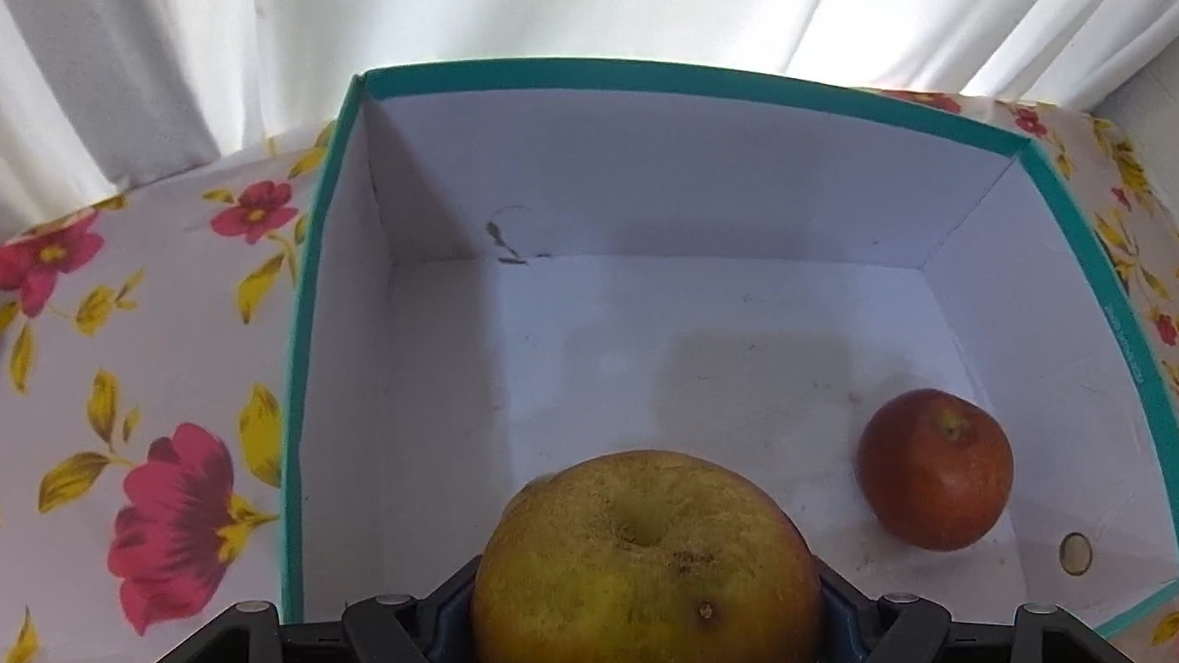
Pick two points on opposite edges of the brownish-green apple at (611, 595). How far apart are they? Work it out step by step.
Real size ≈ 5.9 cm
Edges: (473, 595), (820, 595)
Size in pixels = 820 - 473 = 347 px
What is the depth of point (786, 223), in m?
0.282
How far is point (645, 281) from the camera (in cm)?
28.8
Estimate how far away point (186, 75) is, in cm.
21.7
